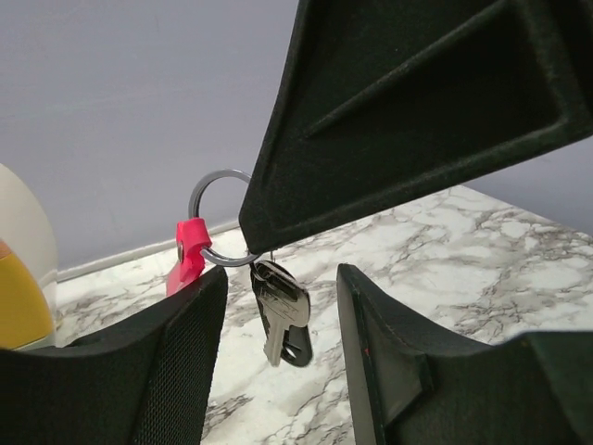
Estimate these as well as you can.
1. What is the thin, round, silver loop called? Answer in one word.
Ring
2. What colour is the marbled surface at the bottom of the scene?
White with grey veins
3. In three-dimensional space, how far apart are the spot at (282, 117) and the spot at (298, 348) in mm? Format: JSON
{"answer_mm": 87}
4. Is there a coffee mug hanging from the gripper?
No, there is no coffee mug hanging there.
